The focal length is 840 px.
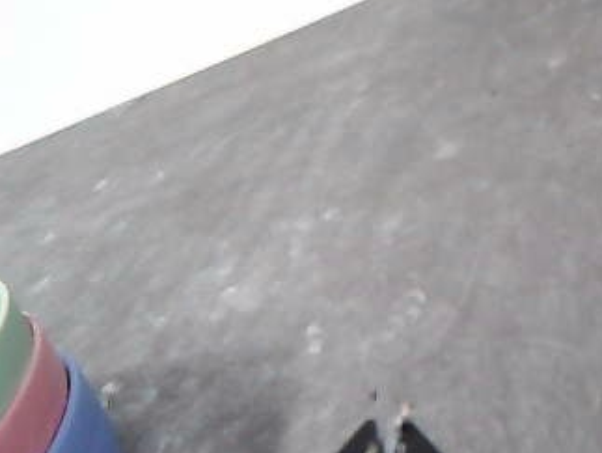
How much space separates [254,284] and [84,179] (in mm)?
366

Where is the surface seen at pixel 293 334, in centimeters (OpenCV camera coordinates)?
(-0.4, 5.2, 40.2)

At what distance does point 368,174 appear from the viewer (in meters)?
0.50

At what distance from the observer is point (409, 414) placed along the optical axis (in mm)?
316

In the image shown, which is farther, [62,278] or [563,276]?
[62,278]

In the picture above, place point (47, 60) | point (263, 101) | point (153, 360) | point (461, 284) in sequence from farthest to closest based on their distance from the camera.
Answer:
1. point (47, 60)
2. point (263, 101)
3. point (153, 360)
4. point (461, 284)

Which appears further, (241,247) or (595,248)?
(241,247)

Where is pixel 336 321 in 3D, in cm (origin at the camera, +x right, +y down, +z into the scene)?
(1.6, 4.5, 39.1)

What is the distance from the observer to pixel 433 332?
34.7 centimetres

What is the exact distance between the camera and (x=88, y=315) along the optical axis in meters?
0.54

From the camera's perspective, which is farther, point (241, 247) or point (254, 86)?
point (254, 86)

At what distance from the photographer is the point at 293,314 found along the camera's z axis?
0.42 meters

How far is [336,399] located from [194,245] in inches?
8.73

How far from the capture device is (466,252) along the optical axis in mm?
381

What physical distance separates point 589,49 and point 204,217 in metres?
0.27

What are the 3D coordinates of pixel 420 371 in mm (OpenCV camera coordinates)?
(48, 59, 332)

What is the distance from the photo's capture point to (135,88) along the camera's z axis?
92.3 centimetres

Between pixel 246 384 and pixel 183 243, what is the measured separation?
0.19 meters

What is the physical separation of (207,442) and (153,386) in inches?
2.80

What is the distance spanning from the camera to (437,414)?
308mm

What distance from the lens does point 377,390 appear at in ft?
1.10

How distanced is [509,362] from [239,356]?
5.90 inches

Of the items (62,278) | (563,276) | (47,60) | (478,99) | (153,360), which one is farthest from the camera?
(47,60)
